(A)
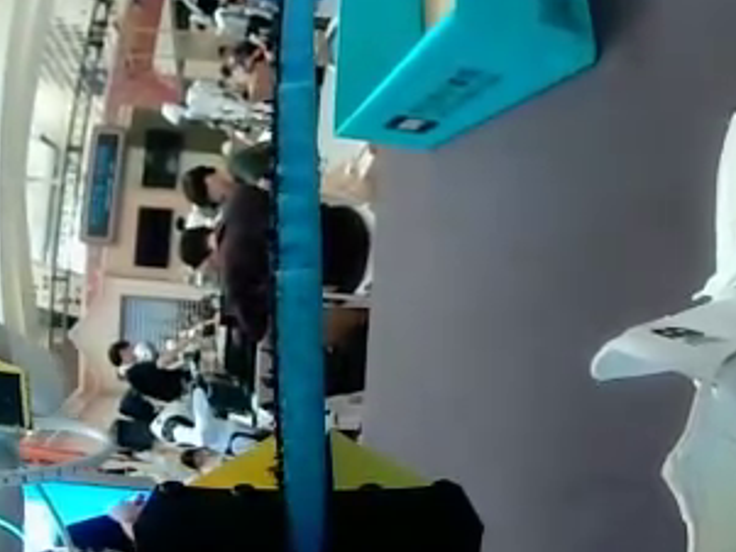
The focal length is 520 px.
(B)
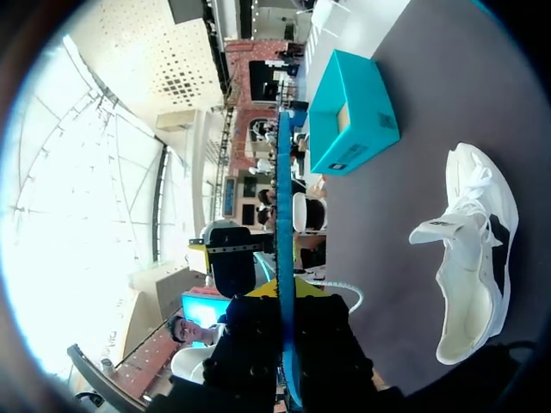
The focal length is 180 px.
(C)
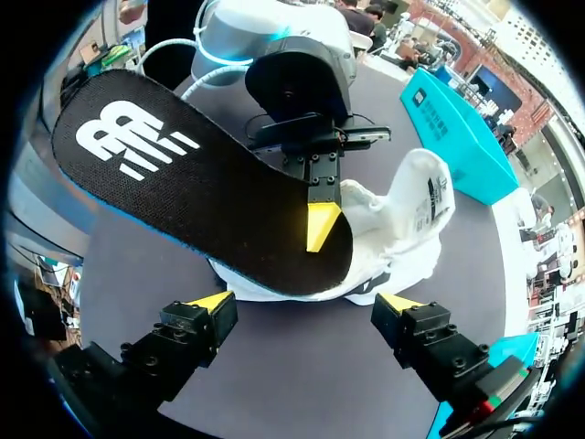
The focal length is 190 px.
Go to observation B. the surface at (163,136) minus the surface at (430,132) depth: 21 feet
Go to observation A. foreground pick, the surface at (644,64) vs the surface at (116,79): the surface at (644,64)
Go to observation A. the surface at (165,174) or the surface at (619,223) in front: the surface at (619,223)
